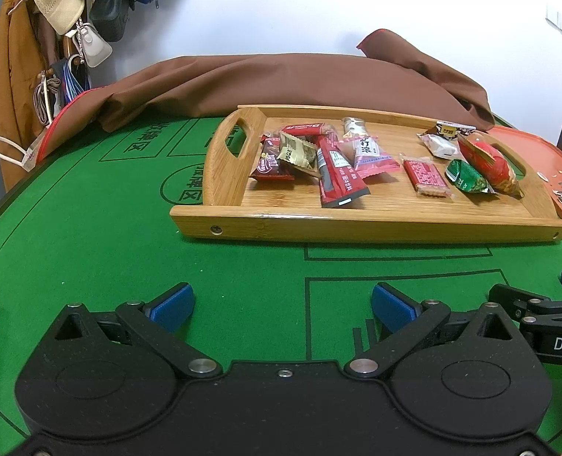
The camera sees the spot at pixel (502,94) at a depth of 29.3in.
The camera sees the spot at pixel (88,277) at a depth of 6.5in.
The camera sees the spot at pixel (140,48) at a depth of 29.8in.
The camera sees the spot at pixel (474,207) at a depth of 8.2in.
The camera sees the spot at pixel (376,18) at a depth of 26.4in.
